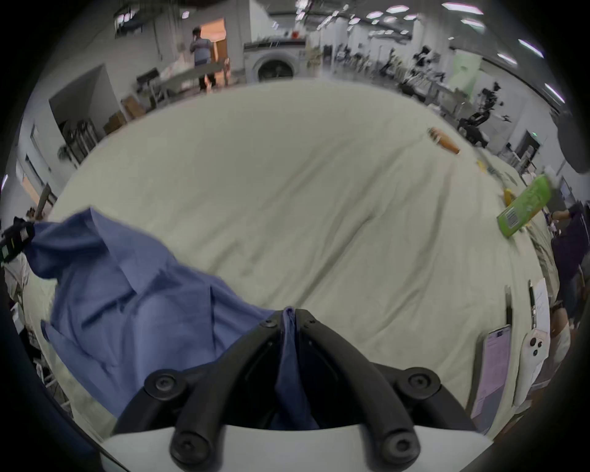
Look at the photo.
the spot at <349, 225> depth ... 17.4 centimetres.
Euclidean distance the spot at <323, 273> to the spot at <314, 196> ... 8.9 centimetres.
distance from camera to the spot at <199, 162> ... 24.0 centimetres.
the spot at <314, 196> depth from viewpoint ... 19.4 centimetres.
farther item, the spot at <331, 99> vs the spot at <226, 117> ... The spot at <331, 99>.
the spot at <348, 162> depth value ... 22.7 centimetres.
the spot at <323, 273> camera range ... 15.0 centimetres.
